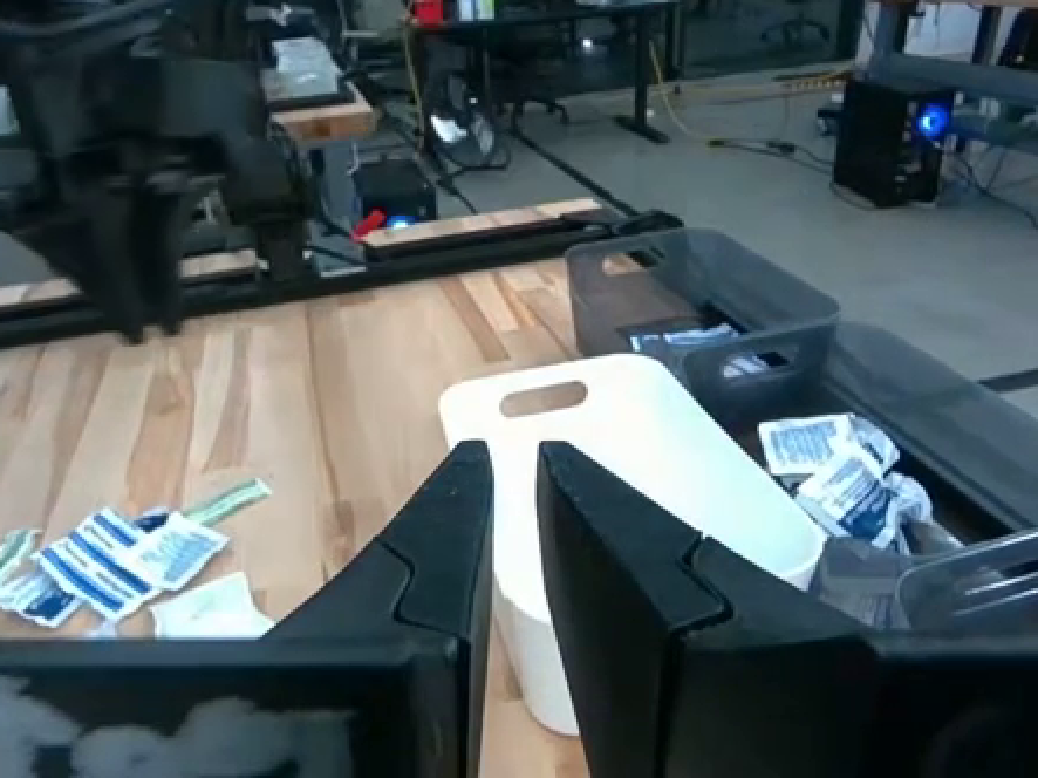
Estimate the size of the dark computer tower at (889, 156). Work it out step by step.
Real size ≈ 47.0 cm
Edge pixels: (882, 207), (901, 85)
Size in pixels = √((901 − 882)² + (207 − 85)²) = 123 px
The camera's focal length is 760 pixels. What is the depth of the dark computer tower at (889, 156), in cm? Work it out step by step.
Depth = focal length × real size / size in pixels = 760 × 47.0 / 123 = 290.4 cm
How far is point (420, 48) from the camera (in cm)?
394.4
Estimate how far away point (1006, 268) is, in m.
2.519
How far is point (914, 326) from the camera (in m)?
2.231
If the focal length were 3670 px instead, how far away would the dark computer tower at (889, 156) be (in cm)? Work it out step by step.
Depth = focal length × real size / size in pixels = 3670 × 47.0 / 123 = 1402.4 cm
